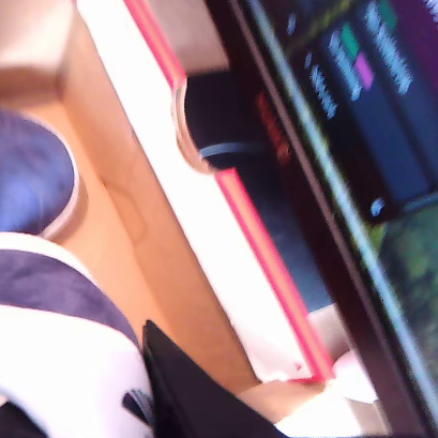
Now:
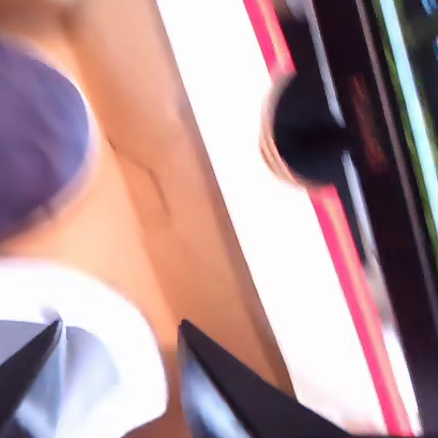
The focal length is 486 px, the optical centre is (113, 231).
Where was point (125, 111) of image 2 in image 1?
[106, 153]
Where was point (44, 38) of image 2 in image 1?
[40, 105]
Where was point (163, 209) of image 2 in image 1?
[144, 226]
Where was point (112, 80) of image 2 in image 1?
[95, 131]
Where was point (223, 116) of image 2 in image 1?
[161, 138]
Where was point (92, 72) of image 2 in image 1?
[81, 127]
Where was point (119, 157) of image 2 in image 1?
[109, 191]
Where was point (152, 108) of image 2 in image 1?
[122, 146]
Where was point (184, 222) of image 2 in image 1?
[158, 233]
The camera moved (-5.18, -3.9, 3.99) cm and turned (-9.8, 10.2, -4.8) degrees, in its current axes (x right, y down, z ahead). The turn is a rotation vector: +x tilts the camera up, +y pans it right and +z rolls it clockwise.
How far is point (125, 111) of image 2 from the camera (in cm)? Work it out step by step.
In image 1: (106, 153)
Lens distortion: small
Without the rotation = (106, 153) rotated by (9.8, -10.2, 4.8) degrees = (27, 58)
Shift in x = 27 - 125 = -98 px
Pixels from centre = 27 - 113 = -86 px
Depth = (focal length · move right - pixels from centre · move ahead) / shift = (486 · (-5.18) - (-86) · 3.99) / (-98) = (-2517.48 - (-343.14)) / (-98) = -2174.34 / (-98) = 22.2 cm
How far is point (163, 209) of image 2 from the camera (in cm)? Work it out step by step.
In image 1: (144, 226)
Lens distortion: small
Without the rotation = (144, 226) rotated by (9.8, -10.2, 4.8) degrees = (61, 141)
Shift in x = 61 - 163 = -102 px
Pixels from centre = 61 - 113 = -52 px
Depth = (focal length · move right - pixels from centre · move ahead) / shift = (486 · (-5.18) - (-52) · 3.99) / (-102) = (-2517.48 - (-207.48)) / (-102) = -2310 / (-102) = 22.6 cm
